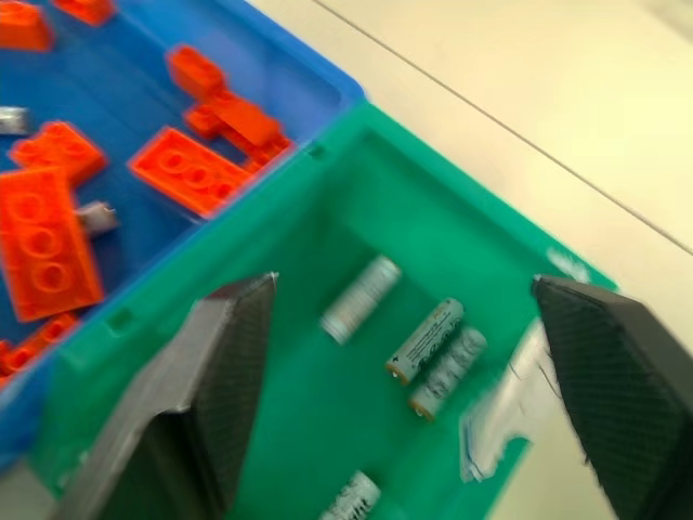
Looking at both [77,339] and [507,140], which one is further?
[507,140]

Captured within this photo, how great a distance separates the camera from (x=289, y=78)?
210mm

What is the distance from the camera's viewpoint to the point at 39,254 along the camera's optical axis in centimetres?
18.3

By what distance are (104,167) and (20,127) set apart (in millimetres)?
47

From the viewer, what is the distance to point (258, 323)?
0.086 metres

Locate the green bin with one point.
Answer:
[324,184]

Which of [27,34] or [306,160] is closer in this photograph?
[306,160]

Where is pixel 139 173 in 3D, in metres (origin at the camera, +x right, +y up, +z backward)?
(-0.097, 0.041, -0.205)

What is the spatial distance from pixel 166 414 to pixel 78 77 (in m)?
0.261

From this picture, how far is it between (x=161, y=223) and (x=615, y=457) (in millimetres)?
205

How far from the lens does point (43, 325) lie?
7.18 inches

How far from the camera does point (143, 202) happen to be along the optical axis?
0.218 metres

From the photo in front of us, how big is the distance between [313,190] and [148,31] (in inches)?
6.99

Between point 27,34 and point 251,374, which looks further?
point 27,34

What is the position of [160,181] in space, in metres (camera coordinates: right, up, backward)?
(-0.086, 0.037, -0.203)

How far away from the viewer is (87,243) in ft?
0.673

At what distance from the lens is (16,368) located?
16.8 centimetres

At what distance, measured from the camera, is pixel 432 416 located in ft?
0.645

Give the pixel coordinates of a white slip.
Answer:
(499, 405)
